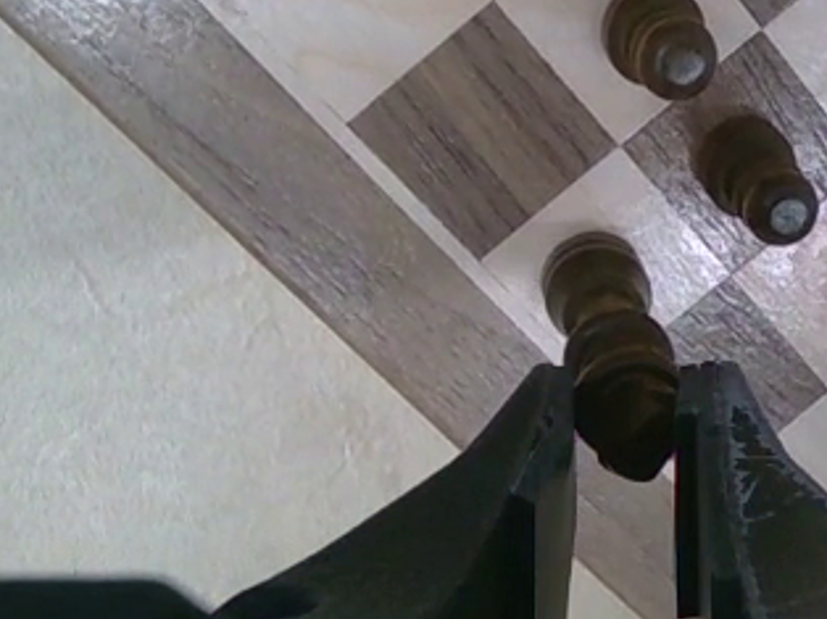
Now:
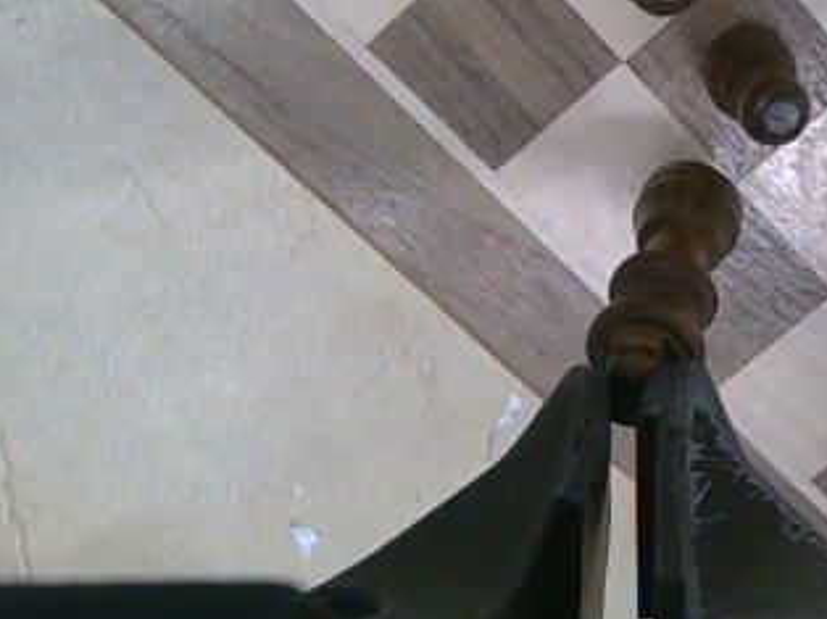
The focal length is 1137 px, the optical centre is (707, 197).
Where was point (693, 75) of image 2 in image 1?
[691, 160]
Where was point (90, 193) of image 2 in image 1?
[27, 277]
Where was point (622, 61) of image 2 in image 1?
[619, 146]
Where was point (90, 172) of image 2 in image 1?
[28, 254]
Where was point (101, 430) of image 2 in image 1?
[22, 538]
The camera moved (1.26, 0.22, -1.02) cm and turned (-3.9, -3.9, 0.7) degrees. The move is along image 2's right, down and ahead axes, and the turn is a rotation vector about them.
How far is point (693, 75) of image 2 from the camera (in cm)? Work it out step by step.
Match in image 1: (691, 160)
Lens distortion: small
With the camera's turn undone = (691, 160) rotated by (3.9, 3.9, -0.7) degrees = (768, 82)
Shift in x = 768 - 693 = 75 px
Pixels from centre = 768 - 707 = 61 px
Depth = (focal length · move right - pixels from centre · move ahead) / shift = (1137 · 1.26 - 61 · (-1.02)) / 75 = (1432.62 - (-62.22)) / 75 = 1494.84 / 75 = 19.9 cm
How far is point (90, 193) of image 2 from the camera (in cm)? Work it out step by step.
Match in image 1: (27, 277)
Lens distortion: small
With the camera's turn undone = (27, 277) rotated by (3.9, 3.9, -0.7) degrees = (130, 205)
Shift in x = 130 - 90 = 40 px
Pixels from centre = 130 - 707 = -577 px
Depth = (focal length · move right - pixels from centre · move ahead) / shift = (1137 · 1.26 - (-577) · (-1.02)) / 40 = (1432.62 - 588.54) / 40 = 844.08 / 40 = 21.1 cm
